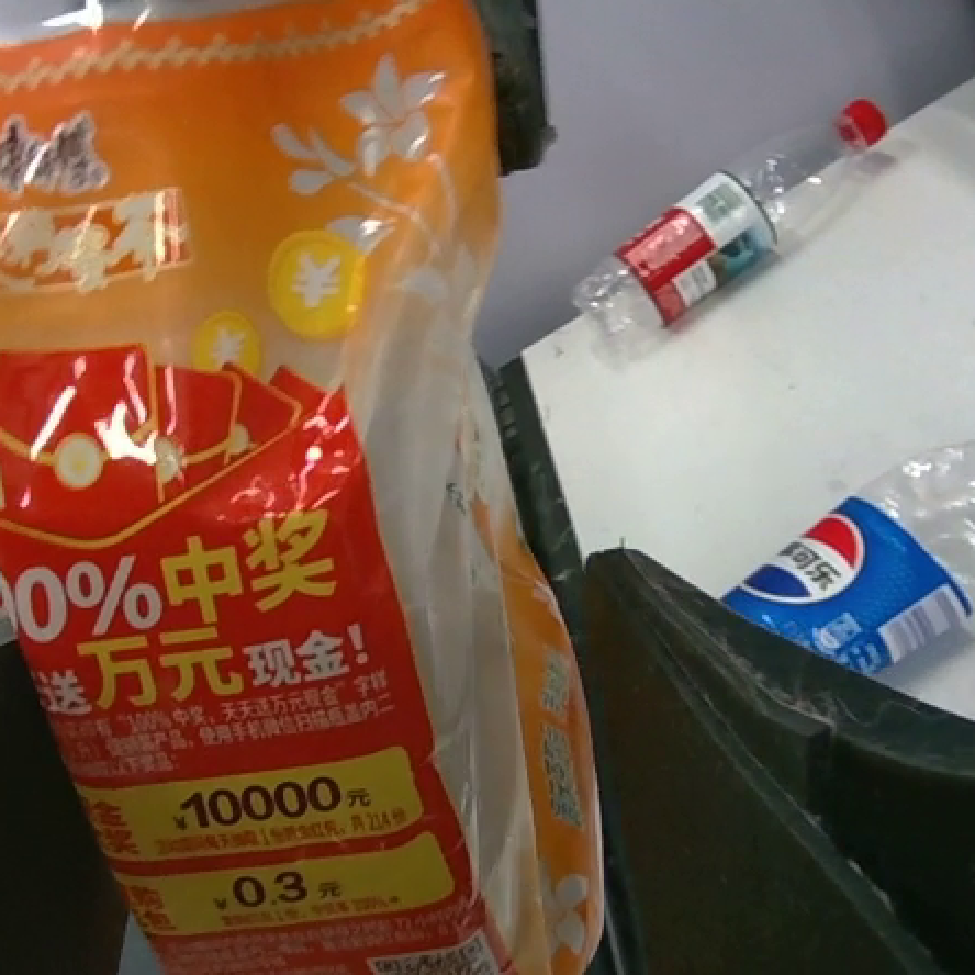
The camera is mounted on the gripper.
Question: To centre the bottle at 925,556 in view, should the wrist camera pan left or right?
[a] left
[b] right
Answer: [b]

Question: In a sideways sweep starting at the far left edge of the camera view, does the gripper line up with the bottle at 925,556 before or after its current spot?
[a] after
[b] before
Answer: [a]

